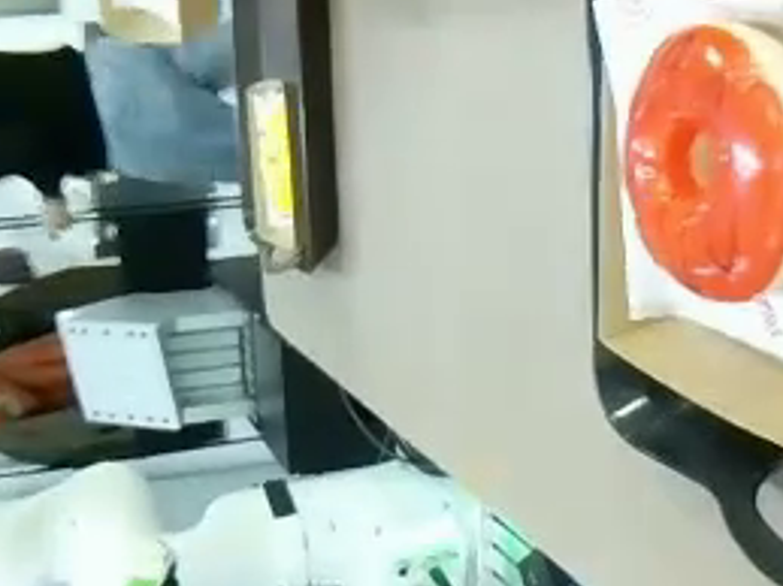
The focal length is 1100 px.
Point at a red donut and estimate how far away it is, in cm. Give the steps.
Position in the image: (724, 167)
Endpoints: (727, 25), (727, 300)
Size in the image = 300 - 25 = 275 px
Actual size ≈ 8.9 cm
Depth = focal length * actual size / size in the image = 1100 * 8.9 / 275 = 35.6 cm
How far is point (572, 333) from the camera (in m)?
0.54
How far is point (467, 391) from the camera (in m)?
0.68
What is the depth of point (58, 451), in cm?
380.1
